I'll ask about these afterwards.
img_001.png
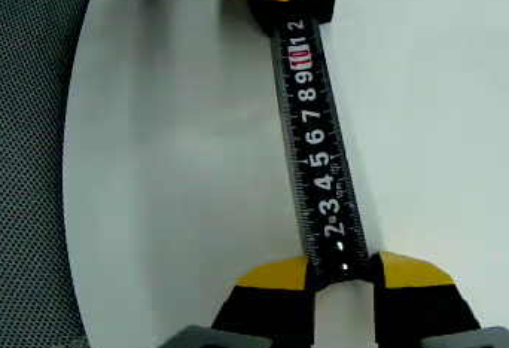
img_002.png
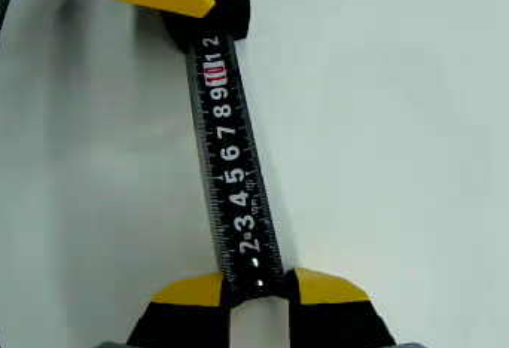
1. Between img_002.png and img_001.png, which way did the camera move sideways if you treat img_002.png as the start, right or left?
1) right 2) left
2
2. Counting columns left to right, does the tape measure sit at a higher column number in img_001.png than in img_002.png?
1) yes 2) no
1
